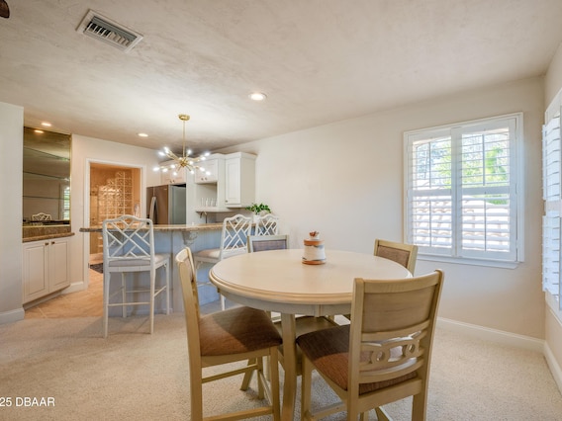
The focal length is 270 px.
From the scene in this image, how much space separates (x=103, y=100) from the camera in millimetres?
2835

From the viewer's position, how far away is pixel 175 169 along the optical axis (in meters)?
4.97

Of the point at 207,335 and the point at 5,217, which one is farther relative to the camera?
the point at 5,217

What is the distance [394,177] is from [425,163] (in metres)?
0.34

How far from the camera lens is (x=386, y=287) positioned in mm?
902

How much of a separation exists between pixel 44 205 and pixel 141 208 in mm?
1311

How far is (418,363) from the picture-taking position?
42.8 inches

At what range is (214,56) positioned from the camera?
2.03m

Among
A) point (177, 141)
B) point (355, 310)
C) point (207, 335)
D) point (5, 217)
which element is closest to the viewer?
point (355, 310)

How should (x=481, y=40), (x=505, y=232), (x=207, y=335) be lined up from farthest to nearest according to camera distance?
(x=505, y=232) → (x=481, y=40) → (x=207, y=335)

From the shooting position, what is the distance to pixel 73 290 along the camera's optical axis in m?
4.11

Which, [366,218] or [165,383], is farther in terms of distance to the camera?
[366,218]

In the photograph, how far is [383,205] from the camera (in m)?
3.04

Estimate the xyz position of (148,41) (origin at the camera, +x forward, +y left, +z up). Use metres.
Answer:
(1.85, 0.88, 1.13)

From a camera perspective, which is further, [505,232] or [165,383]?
[505,232]

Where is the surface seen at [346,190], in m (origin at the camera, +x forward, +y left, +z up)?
(3.35, -0.83, 0.25)

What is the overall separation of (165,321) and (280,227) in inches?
76.1

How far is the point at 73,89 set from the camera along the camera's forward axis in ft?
8.56

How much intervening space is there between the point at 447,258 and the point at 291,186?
7.18ft

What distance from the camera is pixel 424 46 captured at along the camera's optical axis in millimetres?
1841

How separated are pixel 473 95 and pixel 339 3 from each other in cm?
180

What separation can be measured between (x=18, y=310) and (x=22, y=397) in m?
1.81

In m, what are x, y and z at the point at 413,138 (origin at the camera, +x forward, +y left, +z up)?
(2.83, -1.41, 0.77)
